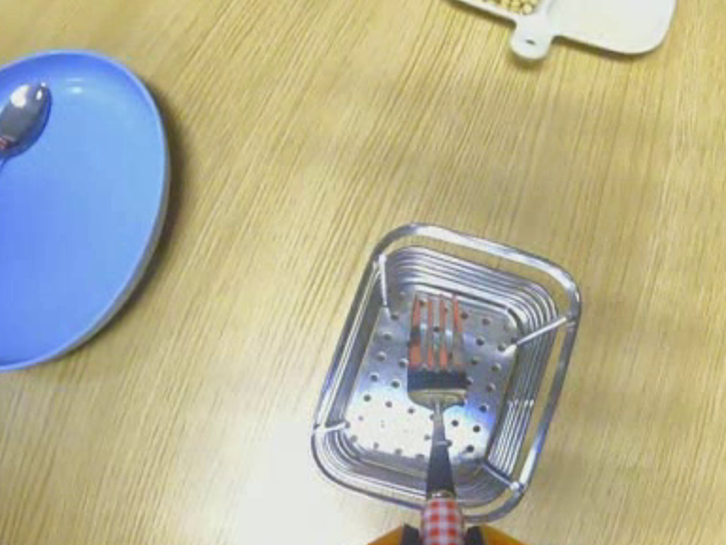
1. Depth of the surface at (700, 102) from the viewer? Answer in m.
0.321 m
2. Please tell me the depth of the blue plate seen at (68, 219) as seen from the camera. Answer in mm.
323 mm
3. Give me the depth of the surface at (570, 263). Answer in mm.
304 mm
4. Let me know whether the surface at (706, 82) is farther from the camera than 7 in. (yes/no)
yes
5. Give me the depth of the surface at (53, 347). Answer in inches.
11.8 in
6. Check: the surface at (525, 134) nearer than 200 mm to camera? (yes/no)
no
